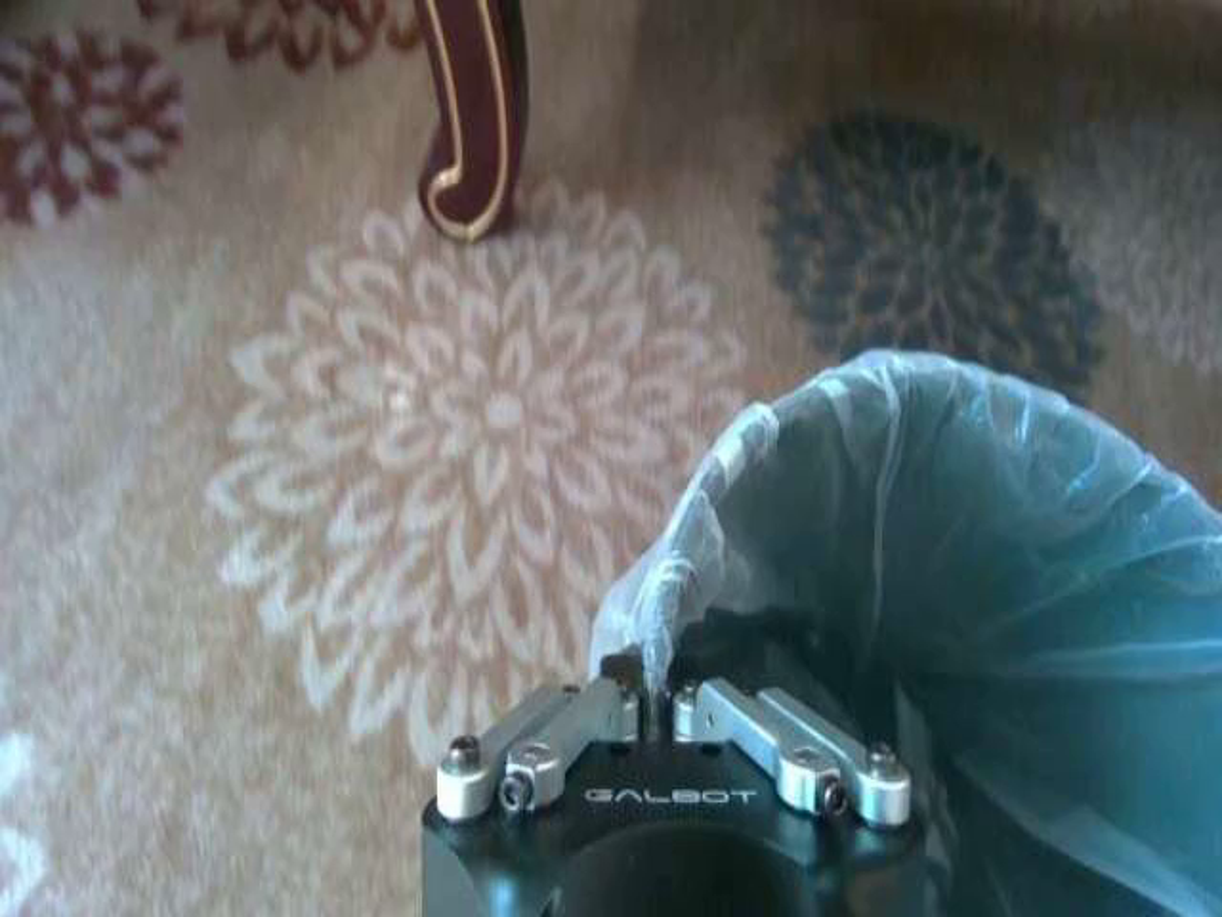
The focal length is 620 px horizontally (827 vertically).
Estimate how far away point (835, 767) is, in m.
0.124
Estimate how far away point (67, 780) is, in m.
0.436
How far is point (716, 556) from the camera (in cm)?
22.0
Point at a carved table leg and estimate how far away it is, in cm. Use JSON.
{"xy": [468, 115], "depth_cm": 57.4}
